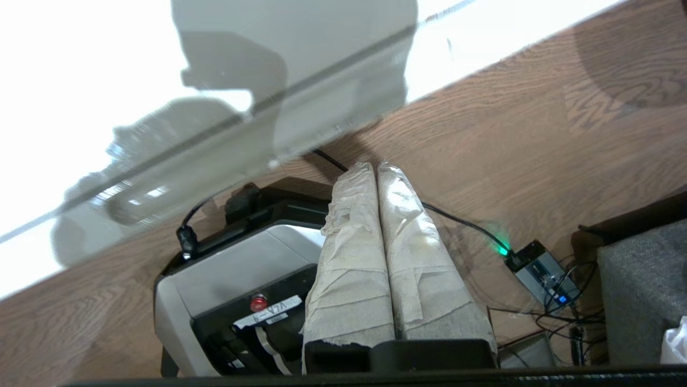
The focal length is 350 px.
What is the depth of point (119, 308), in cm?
88.6
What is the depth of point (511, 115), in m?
0.73
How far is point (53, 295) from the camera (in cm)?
85.7
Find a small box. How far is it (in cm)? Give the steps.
Position in the image: (542, 269)
Edges: (528, 290), (558, 263)
Span in the image = √((558 − 528)² + (290 − 263)²) = 40 px
True span ≈ 10.2 cm
Depth = focal length × true span / span in the image = 350 × 10.2 / 40 = 89.2 cm
